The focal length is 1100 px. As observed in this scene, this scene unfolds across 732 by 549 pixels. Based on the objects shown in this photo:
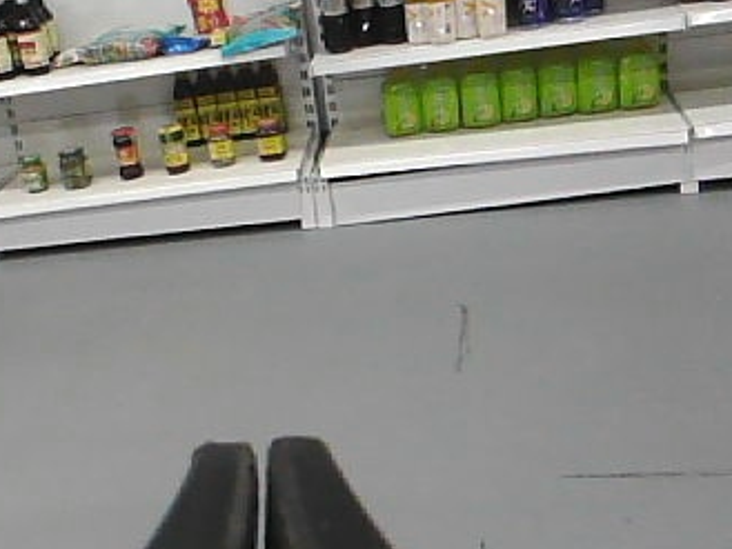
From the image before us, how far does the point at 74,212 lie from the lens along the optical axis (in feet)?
9.352

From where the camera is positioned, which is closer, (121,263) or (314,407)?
(314,407)

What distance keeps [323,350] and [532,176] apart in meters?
0.818

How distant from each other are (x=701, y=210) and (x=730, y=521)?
3.847 feet

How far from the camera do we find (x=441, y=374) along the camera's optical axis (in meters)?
2.076

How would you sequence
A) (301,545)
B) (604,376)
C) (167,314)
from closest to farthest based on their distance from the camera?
(301,545) → (604,376) → (167,314)

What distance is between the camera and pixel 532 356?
6.880ft

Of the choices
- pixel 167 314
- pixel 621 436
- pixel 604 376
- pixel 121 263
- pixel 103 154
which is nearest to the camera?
pixel 621 436

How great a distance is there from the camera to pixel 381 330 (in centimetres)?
227.3

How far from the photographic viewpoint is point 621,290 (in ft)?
7.575

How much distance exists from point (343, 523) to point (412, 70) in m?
2.853

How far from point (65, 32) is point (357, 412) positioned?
1.662m

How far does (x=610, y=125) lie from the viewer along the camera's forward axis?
280.1 centimetres

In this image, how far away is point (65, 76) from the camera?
9.131 feet

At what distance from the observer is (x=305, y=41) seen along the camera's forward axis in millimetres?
2967

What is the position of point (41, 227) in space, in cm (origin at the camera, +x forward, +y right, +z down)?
(287.8, -87.0, -12.4)

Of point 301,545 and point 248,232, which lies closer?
point 301,545

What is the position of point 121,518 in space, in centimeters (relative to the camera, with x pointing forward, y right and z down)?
(176.8, -39.7, 39.9)

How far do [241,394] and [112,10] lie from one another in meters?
1.435

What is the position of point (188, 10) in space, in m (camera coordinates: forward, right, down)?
(3.024, -0.496, -0.742)

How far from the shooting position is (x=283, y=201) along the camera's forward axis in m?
2.814

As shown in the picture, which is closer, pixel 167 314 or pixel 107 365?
pixel 107 365

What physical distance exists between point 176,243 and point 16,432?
0.904 metres
